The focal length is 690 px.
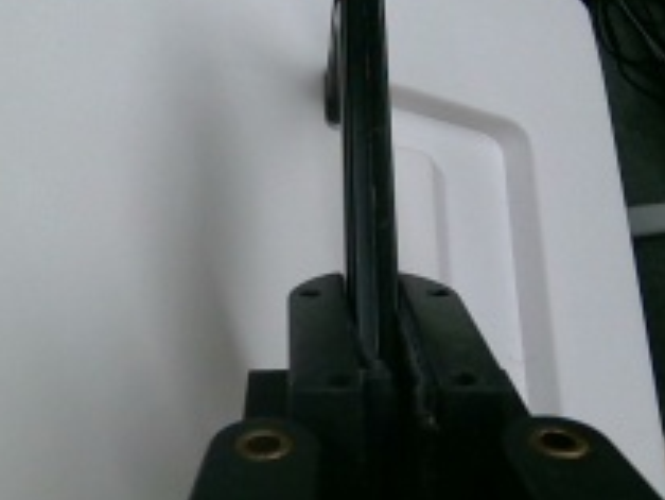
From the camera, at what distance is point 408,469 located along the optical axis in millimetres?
82

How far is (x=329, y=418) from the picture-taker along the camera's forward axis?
77 millimetres

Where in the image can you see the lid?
[116,265]

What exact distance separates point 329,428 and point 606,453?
29mm

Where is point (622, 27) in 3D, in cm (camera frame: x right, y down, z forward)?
(72.7, -55.9, 179.0)

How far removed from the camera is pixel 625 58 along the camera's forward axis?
1.747 metres

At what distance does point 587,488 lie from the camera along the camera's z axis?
0.064 m

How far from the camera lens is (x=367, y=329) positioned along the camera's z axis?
9.5 centimetres

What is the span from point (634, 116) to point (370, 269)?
1.770 meters

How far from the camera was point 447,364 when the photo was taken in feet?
0.271

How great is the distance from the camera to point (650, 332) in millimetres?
1452

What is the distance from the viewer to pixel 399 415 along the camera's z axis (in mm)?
86

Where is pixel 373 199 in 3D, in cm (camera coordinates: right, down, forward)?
(0.6, -0.8, 10.5)

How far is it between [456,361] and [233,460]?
0.030 m
